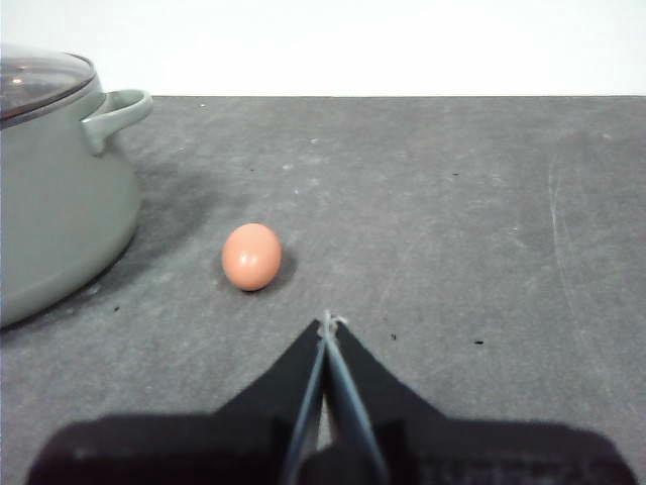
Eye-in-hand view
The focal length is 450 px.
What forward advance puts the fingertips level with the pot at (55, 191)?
16.4 centimeters
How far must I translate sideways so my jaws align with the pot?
left: 17.3 centimeters
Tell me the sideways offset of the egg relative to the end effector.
left: 5.5 centimeters
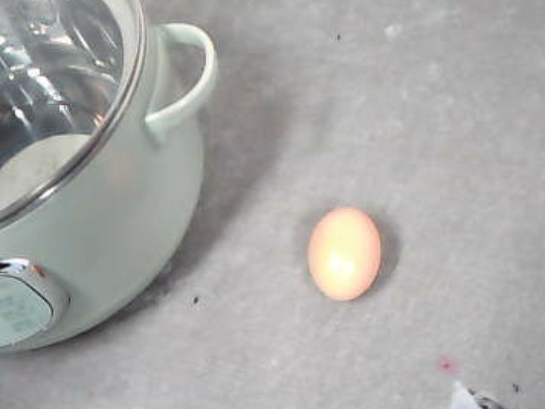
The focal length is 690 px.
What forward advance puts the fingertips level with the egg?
25.5 centimeters
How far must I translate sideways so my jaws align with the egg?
right: 6.5 centimeters
